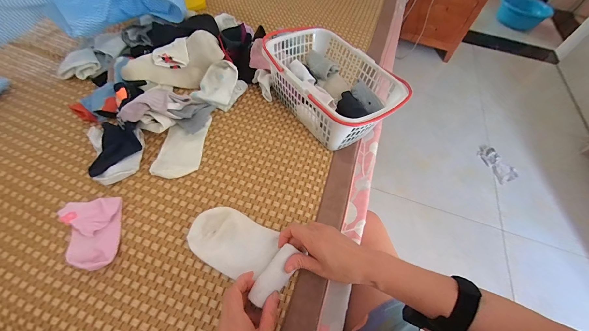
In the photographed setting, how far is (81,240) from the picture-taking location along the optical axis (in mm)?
362

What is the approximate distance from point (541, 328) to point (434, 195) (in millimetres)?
972

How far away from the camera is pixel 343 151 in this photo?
516 millimetres

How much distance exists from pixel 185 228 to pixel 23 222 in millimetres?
255

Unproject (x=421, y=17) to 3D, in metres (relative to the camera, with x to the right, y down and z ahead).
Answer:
(0.847, -0.987, 1.654)

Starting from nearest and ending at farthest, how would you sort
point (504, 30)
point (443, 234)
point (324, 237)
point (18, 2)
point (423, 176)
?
point (324, 237)
point (18, 2)
point (443, 234)
point (423, 176)
point (504, 30)

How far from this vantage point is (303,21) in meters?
0.820

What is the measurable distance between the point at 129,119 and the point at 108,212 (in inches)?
6.08

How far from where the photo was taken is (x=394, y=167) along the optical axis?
1215mm

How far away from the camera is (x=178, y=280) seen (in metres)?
0.365

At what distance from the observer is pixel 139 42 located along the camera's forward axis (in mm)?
613

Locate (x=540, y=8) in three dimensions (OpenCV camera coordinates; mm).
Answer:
(1875, -1191, 1885)

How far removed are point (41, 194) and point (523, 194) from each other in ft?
5.419

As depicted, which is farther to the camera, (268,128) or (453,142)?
(453,142)

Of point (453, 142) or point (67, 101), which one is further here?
point (453, 142)

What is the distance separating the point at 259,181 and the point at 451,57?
1961mm

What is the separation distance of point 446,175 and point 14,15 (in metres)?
1.529

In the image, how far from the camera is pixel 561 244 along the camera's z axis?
102.6cm

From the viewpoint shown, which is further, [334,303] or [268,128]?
[268,128]

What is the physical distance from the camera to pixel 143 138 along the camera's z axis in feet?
1.559

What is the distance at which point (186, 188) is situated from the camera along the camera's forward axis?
43.2 centimetres

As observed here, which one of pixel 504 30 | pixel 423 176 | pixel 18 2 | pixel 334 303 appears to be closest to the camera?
pixel 334 303

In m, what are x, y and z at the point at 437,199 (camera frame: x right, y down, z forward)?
(0.665, 0.158, 1.150)
